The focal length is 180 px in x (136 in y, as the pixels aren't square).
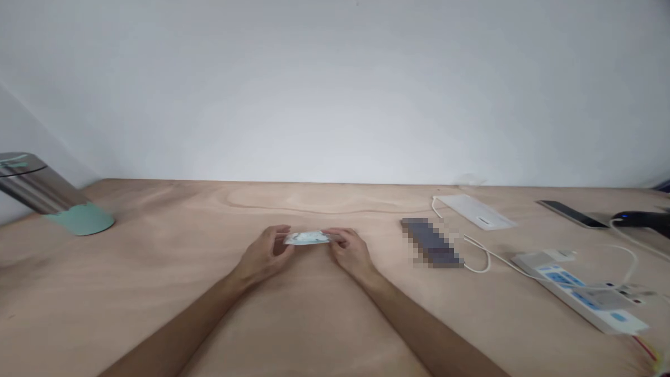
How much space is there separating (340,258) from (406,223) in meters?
0.246

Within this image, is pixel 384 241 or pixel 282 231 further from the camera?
pixel 384 241

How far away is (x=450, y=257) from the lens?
433 mm

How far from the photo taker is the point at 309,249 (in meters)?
0.389

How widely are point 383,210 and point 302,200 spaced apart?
257mm

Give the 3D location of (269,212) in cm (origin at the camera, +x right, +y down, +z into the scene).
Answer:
(-18.2, 9.0, 47.4)

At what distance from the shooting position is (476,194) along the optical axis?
0.746m

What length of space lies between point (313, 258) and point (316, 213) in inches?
6.55

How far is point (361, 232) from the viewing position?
472mm

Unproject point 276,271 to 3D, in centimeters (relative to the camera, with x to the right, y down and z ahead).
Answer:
(-10.2, 19.0, 29.7)

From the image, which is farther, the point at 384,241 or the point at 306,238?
the point at 384,241

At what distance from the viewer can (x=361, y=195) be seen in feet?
2.019

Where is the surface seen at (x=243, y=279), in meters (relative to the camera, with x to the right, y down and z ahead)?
(-0.148, 0.195, 0.272)

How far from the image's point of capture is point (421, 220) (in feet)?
1.653

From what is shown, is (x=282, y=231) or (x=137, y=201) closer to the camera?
(x=282, y=231)

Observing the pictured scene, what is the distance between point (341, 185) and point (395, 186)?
0.722ft

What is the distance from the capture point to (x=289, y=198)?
0.542 meters

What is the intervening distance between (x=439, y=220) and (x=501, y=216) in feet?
0.825

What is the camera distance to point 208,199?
1.622 feet

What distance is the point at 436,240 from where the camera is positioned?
45.2 centimetres

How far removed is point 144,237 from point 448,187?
99.6cm
